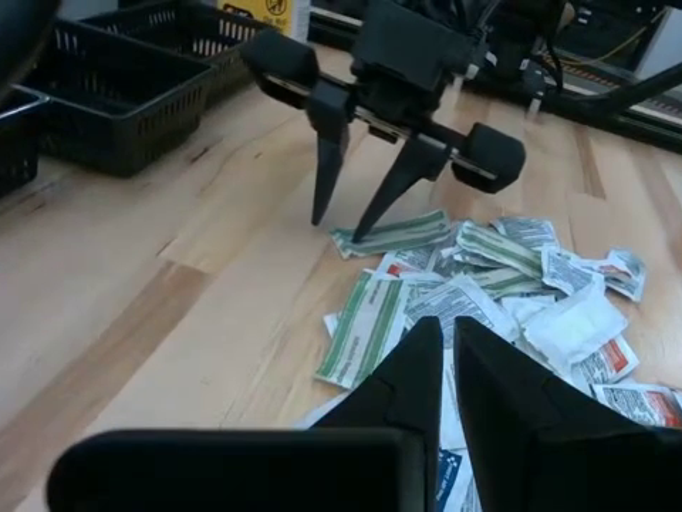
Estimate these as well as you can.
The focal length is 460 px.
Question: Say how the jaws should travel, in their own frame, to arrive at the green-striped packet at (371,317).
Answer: 30 mm to the left, 60 mm down, 128 mm forward

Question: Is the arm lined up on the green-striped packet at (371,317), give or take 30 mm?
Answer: no

